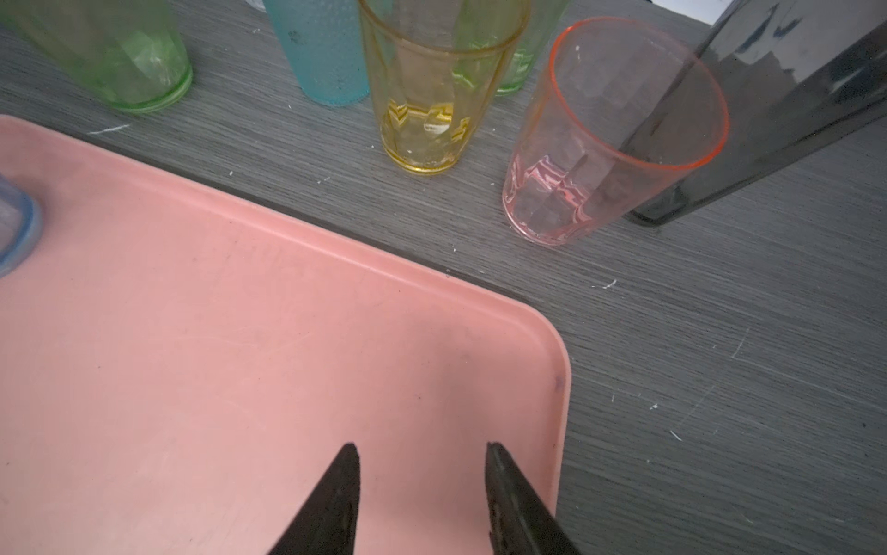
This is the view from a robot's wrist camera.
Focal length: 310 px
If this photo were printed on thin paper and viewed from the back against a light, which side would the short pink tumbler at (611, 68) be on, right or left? left
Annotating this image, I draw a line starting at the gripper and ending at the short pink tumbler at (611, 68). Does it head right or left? right
